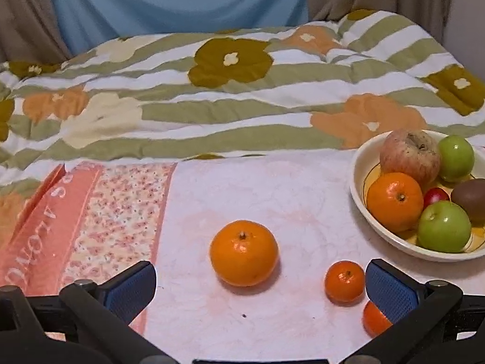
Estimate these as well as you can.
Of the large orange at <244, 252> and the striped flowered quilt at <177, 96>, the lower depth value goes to the large orange.
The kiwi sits 31.8 cm from the camera.
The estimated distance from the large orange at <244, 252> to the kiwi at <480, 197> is 25.3 cm.
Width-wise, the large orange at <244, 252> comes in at 6.0 cm.
